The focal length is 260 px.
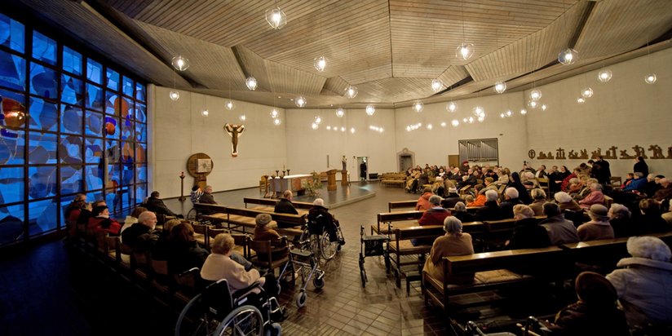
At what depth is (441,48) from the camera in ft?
26.0

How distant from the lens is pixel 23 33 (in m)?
5.45

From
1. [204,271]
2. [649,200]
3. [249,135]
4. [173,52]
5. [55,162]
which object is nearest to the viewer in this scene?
[204,271]

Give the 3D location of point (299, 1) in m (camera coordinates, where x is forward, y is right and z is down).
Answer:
(5.29, -0.74, -3.38)

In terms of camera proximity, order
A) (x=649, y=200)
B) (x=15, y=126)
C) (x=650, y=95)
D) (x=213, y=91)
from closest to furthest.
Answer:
(x=649, y=200) < (x=15, y=126) < (x=650, y=95) < (x=213, y=91)

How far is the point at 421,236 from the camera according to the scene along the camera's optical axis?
3.60 m

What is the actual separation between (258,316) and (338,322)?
892 millimetres

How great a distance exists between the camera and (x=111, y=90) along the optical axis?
27.7ft

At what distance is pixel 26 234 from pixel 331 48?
27.2 ft

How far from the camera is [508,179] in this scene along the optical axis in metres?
6.78

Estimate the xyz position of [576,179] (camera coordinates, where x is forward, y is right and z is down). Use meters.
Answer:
(6.87, 6.32, 0.31)

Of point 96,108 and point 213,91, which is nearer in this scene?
point 96,108

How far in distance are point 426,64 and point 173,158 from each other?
11234 mm

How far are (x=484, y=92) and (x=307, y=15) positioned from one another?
1266cm

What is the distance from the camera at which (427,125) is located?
1775cm

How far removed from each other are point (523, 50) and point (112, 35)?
1150cm

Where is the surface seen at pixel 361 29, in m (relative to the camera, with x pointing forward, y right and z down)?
(6.71, 0.66, -3.56)

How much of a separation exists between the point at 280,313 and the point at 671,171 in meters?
12.6

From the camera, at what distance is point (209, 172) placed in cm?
1304

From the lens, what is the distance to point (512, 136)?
1512 cm

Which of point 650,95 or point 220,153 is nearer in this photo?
point 650,95

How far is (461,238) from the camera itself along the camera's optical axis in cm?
263

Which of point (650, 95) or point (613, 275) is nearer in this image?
point (613, 275)
